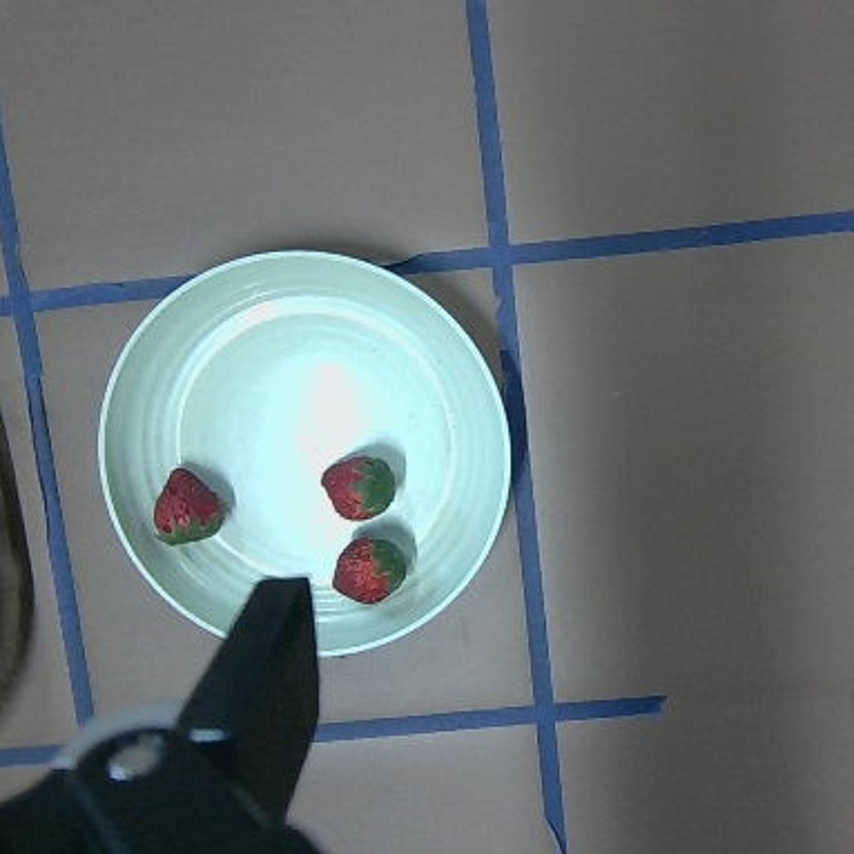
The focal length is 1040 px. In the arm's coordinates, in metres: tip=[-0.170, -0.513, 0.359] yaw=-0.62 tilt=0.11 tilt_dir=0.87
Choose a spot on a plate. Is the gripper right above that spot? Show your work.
Plate: pixel (293, 362)
Spot straight below the gripper: (585, 362)
Offset right in the image ≈ -0.144 m
Offset up in the image ≈ 0.003 m
Image right, in the arm's axes = (cos(yaw), sin(yaw)) = (cos(-0.62), sin(-0.62)) = (0.814, -0.581)
Image up, in the arm's axes = (-sin(yaw), cos(yaw)) = (0.581, 0.814)
Move = offset right * image right + offset up * image up = -0.144 * (0.814, -0.581) + 0.003 * (0.581, 0.814) = (-0.115, 0.086) m
Target = tip + move = (-0.170, -0.513) + (-0.115, 0.086) = (-0.285, -0.427) m
Distance to move = sqrt((-0.115)^2 + 0.086^2) = 0.144 m
Lined up (within 0.02 m)? 0.144 >= 0.02, so no
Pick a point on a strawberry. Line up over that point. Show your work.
Strawberry: pixel (188, 513)
Spot straight below the gripper: (585, 362)
Offset right in the image ≈ -0.190 m
Offset up in the image ≈ -0.067 m
Image right, in the arm's axes = (cos(yaw), sin(yaw)) = (cos(-0.62), sin(-0.62)) = (0.814, -0.581)
Image up, in the arm's axes = (-sin(yaw), cos(yaw)) = (0.581, 0.814)
Move = offset right * image right + offset up * image up = -0.190 * (0.814, -0.581) + (-0.067) * (0.581, 0.814) = (-0.194, 0.056) m
Target = tip + move = (-0.170, -0.513) + (-0.194, 0.056) = (-0.364, -0.457) m
Distance to move = sqrt((-0.194)^2 + 0.056^2) = 0.202 m
Lined up to begin with (within 0.02 m)? 0.202 >= 0.02, so no
